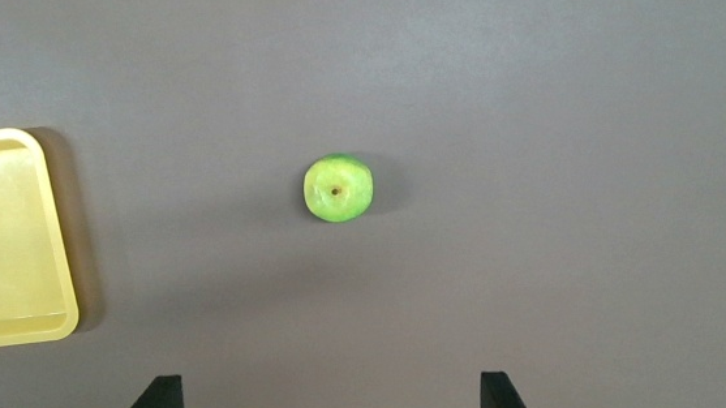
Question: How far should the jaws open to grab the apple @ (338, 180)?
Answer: Approximately 3.0 in.

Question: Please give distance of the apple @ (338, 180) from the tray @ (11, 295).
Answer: It comes to 18.0 in.

